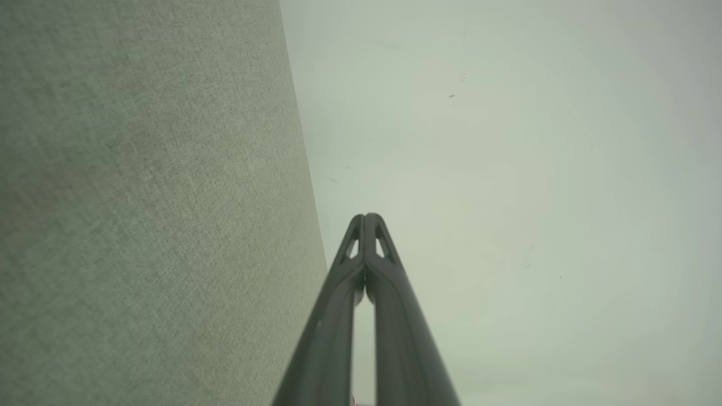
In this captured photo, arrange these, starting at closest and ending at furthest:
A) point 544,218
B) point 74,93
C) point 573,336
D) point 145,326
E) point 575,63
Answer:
point 74,93 < point 145,326 < point 575,63 < point 544,218 < point 573,336

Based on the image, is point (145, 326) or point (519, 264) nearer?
point (145, 326)

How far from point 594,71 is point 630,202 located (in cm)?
26.4

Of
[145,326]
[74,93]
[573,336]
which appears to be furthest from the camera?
[573,336]

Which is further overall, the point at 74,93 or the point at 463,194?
the point at 463,194

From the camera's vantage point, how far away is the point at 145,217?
14.5 cm

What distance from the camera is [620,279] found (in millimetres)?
580

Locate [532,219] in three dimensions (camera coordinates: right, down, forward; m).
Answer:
(0.342, 0.008, 0.540)

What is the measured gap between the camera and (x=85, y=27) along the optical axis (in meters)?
0.114

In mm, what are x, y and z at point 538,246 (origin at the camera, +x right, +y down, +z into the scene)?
(371, 65, 563)

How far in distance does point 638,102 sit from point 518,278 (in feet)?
1.281

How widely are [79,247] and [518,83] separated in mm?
561

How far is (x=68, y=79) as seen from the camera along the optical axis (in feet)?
0.356

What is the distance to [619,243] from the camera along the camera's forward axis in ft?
1.786

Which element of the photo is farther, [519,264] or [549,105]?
[519,264]

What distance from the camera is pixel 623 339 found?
0.639 m

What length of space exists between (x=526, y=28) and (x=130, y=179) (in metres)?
0.544

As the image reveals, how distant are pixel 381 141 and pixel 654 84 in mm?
460

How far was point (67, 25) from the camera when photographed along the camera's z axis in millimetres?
107

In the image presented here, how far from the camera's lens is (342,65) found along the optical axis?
0.464m

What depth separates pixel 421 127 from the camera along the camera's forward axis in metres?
0.491

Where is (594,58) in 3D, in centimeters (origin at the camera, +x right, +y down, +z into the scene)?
(37.3, -25.1, 41.8)

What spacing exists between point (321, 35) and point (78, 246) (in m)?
0.462
